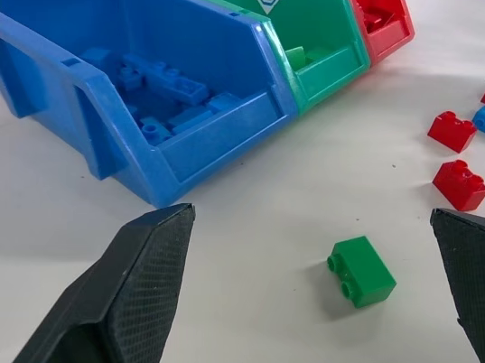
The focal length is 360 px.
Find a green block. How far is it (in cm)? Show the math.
Position in the image: (362, 270)
Endpoints: (340, 242), (378, 301)
Size in pixels = sqrt((378 - 340)**2 + (301 - 242)**2) = 70 px
Real size ~ 3.4 cm
Depth = focal length * real size / size in pixels = 360 * 3.4 / 70 = 17.5 cm
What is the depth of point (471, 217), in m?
0.089
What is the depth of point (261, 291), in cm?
17.3
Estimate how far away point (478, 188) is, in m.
0.221
